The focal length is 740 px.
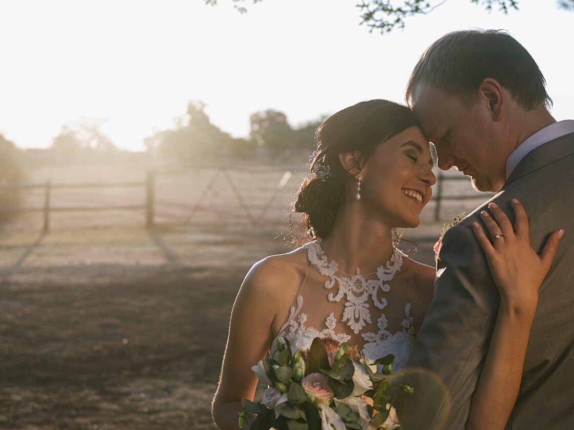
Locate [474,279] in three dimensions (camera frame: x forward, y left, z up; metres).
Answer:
(1.74, -0.45, -0.15)

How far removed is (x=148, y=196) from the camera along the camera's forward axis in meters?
21.1

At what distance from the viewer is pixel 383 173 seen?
104 inches

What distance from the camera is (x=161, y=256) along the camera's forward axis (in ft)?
49.2

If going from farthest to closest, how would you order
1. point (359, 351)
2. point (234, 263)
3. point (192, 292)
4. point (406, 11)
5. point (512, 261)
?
point (234, 263), point (192, 292), point (406, 11), point (359, 351), point (512, 261)

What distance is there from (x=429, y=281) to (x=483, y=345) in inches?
43.7

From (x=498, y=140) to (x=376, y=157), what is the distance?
0.66 m

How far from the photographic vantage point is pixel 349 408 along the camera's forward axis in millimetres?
1937

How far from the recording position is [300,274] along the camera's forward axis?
2724 mm

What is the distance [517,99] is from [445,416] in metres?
0.89

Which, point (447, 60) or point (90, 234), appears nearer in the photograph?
point (447, 60)

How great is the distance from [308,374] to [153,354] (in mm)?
6128

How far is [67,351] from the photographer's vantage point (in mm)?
7961

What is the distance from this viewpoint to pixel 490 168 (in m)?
2.09

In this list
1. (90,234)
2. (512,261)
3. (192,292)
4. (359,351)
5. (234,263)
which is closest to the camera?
(512,261)

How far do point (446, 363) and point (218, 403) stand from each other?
1.16 m

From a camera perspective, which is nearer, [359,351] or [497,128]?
[497,128]

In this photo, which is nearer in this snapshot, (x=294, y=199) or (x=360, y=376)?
(x=360, y=376)

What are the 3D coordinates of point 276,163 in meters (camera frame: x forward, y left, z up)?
(69.98, 1.01, 4.81)

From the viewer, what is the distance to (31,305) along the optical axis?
10113mm

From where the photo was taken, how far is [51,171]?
57.8 meters

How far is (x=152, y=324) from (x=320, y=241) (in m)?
6.60

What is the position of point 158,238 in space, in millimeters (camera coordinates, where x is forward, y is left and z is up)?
(18342, 3183, -593)
